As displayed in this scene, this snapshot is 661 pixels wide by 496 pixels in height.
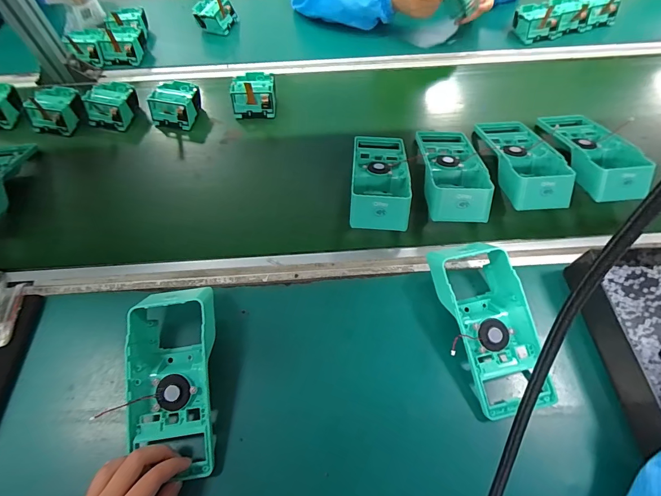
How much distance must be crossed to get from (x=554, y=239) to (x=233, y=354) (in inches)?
17.70

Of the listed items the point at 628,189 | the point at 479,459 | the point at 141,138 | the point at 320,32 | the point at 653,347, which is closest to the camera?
the point at 479,459

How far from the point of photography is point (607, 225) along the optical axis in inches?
18.93

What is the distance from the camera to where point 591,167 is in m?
0.47

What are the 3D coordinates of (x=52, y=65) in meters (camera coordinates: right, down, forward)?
(-0.529, -0.348, 0.622)

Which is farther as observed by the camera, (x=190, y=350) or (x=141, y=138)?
(x=141, y=138)

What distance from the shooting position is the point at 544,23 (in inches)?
26.53

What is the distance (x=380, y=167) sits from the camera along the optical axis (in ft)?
1.66

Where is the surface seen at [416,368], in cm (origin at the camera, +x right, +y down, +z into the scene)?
(9.9, 13.9, 39.1)

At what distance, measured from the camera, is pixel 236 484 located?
336mm

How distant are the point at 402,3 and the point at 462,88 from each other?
3.145ft

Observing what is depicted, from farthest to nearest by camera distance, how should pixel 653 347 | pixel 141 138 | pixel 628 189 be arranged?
pixel 141 138, pixel 628 189, pixel 653 347

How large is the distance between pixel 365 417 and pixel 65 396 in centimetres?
33.3

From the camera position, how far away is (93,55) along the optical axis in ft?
2.20

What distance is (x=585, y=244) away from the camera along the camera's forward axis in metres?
0.45

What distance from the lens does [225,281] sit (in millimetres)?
441

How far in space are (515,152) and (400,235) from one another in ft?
0.78

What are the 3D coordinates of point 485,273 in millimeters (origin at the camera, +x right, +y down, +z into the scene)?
(195, 32, 426)

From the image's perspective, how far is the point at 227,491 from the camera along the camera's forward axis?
0.33 metres

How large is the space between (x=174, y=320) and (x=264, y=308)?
11.3cm

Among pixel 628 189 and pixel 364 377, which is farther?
pixel 628 189

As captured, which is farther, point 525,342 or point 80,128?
point 80,128

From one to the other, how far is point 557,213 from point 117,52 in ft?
2.81
